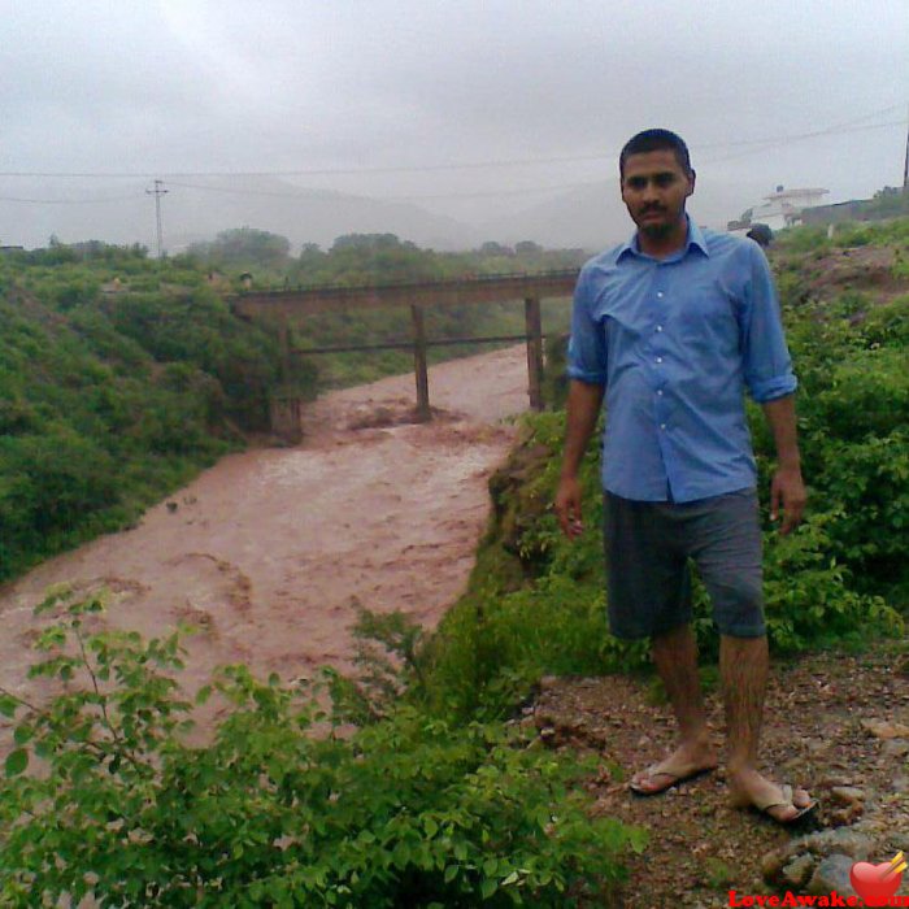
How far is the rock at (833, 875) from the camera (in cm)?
237.7
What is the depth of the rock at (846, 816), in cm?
277.3
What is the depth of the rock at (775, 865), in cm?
259.2
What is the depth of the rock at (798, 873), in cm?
247.9
